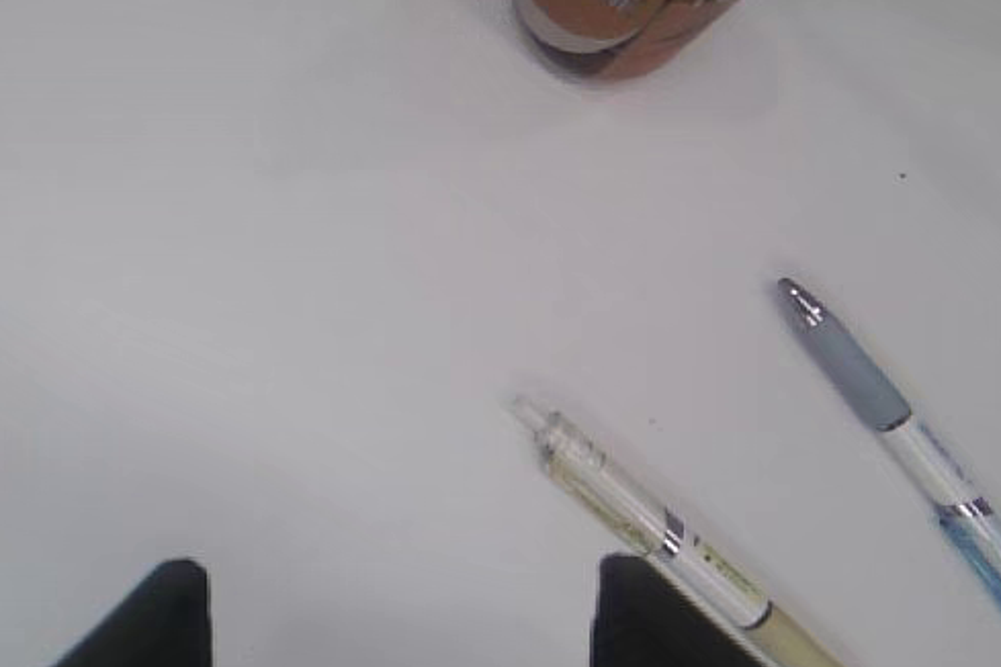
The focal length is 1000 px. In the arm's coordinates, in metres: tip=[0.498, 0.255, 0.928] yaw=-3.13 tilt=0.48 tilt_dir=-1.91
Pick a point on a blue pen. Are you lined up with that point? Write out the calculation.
Blue pen: pixel (979, 532)
Spot straight below the gripper: (288, 523)
Error right in the image ≈ 0.213 m
Error up in the image ≈ -0.002 m
Image right, in the arm's axes = (cos(yaw), sin(yaw)) = (cos(-3.13), sin(-3.13)) = (-1.000, -0.012)
Image up, in the arm's axes = (-sin(yaw), cos(yaw)) = (0.012, -1.000)
Move = error right * image right + error up * image up = 0.213 * (-1.000, -0.012) + (-0.002) * (0.012, -1.000) = (-0.213, -0.001) m
Target = tip + move = (0.498, 0.255) + (-0.213, -0.001) = (0.285, 0.254) m
Distance to move = sqrt((-0.213)^2 + (-0.001)^2) = 0.213 m
Lined up (within 0.02 m)? 0.213 >= 0.02, so no
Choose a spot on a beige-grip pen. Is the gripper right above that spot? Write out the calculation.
Beige-grip pen: pixel (574, 459)
Spot straight below the gripper: (288, 523)
Error right in the image ≈ 0.081 m
Error up in the image ≈ 0.019 m
Image right, in the arm's axes = (cos(yaw), sin(yaw)) = (cos(-3.13), sin(-3.13)) = (-1.000, -0.012)
Image up, in the arm's axes = (-sin(yaw), cos(yaw)) = (0.012, -1.000)
Move = error right * image right + error up * image up = 0.081 * (-1.000, -0.012) + 0.019 * (0.012, -1.000) = (-0.081, -0.020) m
Target = tip + move = (0.498, 0.255) + (-0.081, -0.020) = (0.417, 0.235) m
Distance to move = sqrt((-0.081)^2 + (-0.020)^2) = 0.083 m
Lined up (within 0.02 m)? 0.083 >= 0.02, so no
